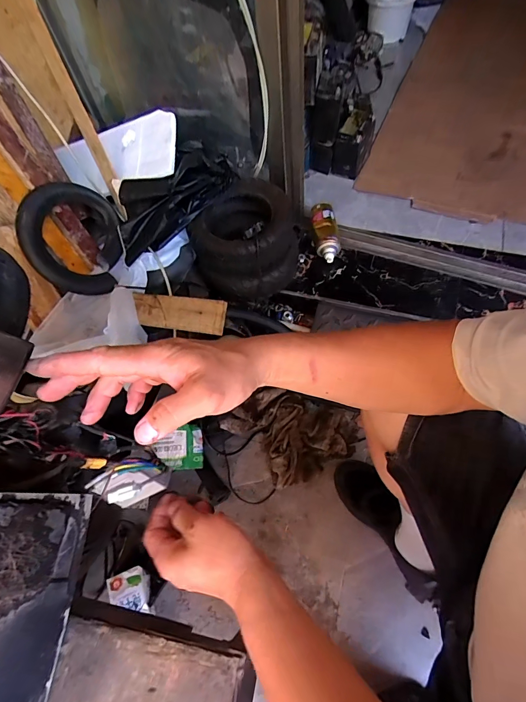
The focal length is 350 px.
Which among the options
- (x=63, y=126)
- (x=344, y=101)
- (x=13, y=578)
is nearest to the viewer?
(x=13, y=578)

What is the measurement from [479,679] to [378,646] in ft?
1.408

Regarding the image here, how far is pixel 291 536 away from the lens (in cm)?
71.9

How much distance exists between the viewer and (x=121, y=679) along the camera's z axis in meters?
0.352

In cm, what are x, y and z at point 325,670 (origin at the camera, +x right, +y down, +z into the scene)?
(4.8, 24.3, 25.7)

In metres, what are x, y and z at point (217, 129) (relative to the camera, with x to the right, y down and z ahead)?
(-0.132, -0.656, 1.093)

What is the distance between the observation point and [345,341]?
0.341 meters

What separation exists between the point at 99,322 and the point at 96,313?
0.034m

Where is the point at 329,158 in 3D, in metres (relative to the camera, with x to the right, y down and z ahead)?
(0.204, -0.581, 1.092)

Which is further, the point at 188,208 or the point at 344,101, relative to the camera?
the point at 344,101

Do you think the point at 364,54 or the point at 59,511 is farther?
the point at 364,54

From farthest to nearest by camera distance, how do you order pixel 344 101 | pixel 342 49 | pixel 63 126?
pixel 342 49
pixel 344 101
pixel 63 126

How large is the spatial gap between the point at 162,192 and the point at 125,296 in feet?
0.818

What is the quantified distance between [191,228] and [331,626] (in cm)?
89.7

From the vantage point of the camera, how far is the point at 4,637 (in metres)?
0.272

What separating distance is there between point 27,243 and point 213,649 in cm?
78.8

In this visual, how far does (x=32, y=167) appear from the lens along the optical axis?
805mm

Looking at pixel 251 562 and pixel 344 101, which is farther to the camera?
pixel 344 101

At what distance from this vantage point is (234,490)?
78.3 centimetres

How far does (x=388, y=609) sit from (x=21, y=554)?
0.664 meters

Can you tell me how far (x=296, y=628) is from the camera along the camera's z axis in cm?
28.2

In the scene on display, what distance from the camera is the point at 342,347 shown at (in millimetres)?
338

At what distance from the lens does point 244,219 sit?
0.956m
